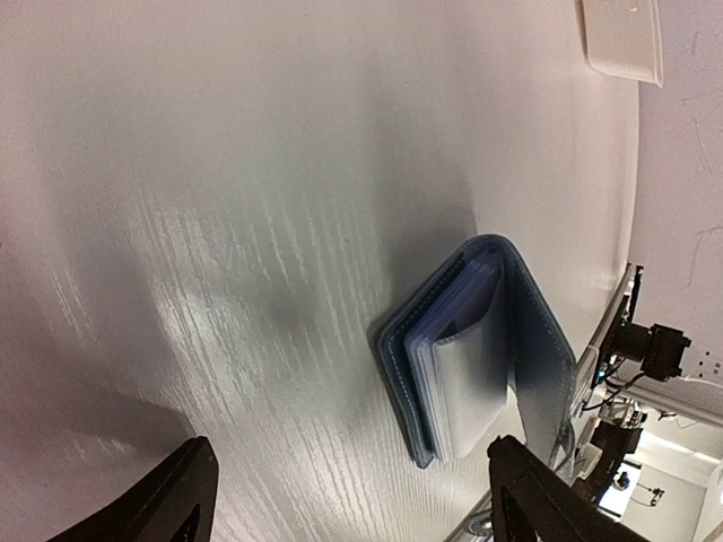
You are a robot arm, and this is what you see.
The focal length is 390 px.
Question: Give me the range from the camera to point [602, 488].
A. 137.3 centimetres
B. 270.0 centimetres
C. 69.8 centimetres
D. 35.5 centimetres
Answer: A

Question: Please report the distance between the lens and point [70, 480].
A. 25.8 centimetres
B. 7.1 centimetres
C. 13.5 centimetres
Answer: B

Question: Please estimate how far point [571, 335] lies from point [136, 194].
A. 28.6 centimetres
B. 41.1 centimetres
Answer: B

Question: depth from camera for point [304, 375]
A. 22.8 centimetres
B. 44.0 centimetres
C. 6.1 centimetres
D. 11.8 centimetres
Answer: D

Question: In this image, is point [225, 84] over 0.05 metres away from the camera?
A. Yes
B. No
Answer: A

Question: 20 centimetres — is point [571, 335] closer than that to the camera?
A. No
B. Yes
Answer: A

